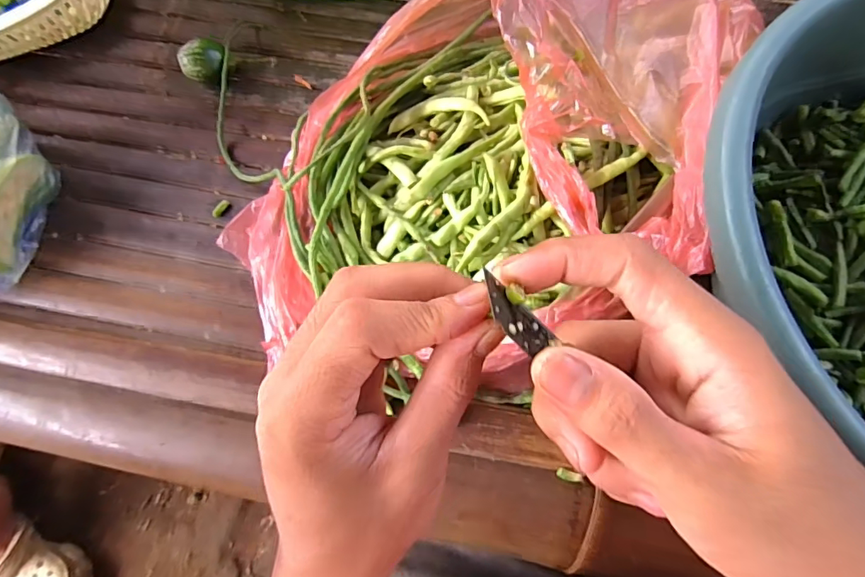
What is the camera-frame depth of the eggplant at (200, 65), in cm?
45.7
